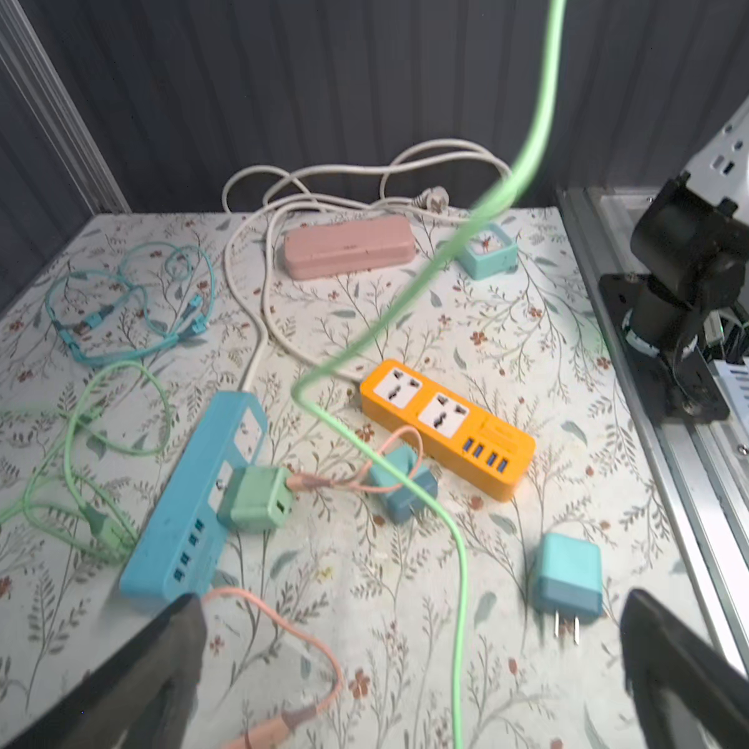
Input: Fingertips to the green adapter, what's the distance?
A: 14 inches
B: 30 inches
C: 20 inches
D: 9 inches
Output: D
